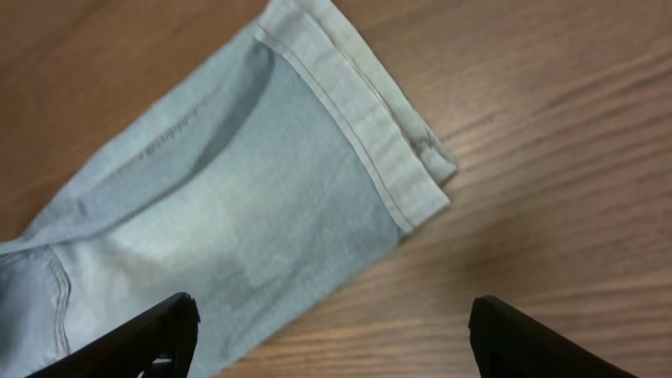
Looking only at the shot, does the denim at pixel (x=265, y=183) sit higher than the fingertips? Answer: yes
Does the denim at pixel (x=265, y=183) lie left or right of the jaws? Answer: left
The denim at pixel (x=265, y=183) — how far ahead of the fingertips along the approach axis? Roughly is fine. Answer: about 7 inches
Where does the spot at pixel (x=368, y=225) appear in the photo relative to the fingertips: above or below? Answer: above
